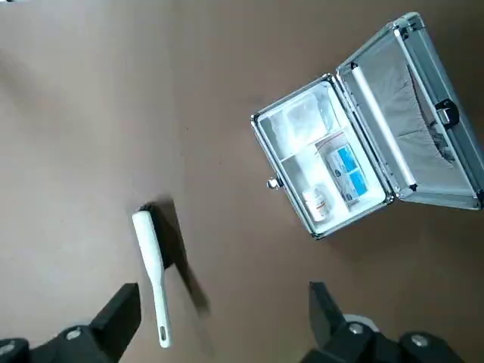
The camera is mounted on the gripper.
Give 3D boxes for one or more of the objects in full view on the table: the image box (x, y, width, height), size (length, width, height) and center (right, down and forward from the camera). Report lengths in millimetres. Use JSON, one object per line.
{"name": "white brush", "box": [132, 210, 40, 138], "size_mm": [272, 40, 81], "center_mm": [-176, 194, 613]}

